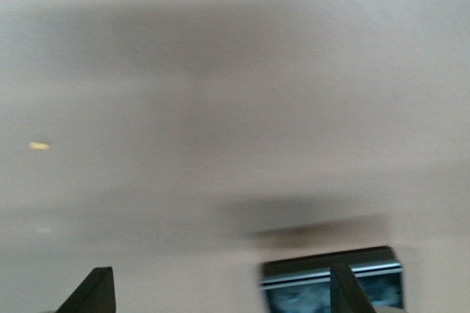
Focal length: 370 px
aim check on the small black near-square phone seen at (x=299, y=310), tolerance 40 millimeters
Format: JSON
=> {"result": false}
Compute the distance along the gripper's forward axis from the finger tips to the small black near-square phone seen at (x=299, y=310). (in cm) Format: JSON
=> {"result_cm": 2.4}
